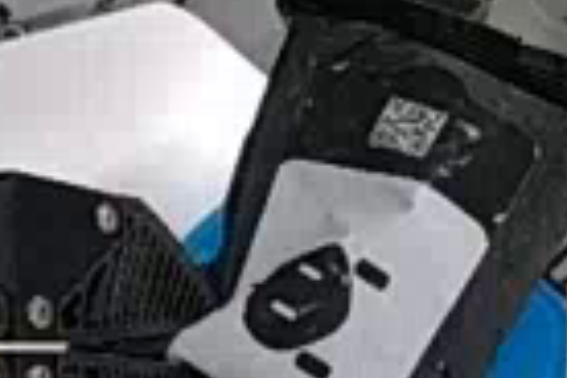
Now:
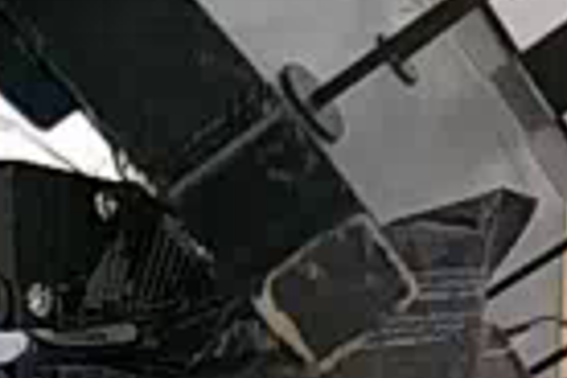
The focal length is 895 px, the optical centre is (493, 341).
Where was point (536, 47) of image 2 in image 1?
out of view
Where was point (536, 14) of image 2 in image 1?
out of view
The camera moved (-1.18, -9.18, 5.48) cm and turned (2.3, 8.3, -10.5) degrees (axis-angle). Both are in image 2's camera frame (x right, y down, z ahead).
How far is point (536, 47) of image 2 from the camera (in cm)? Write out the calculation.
Same point in image 1: out of view, so can't triangulate
Depth by eye ≈ 737.3 cm
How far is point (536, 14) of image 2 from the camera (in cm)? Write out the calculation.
Same point in image 1: out of view, so can't triangulate
Depth by eye ≈ 728.5 cm
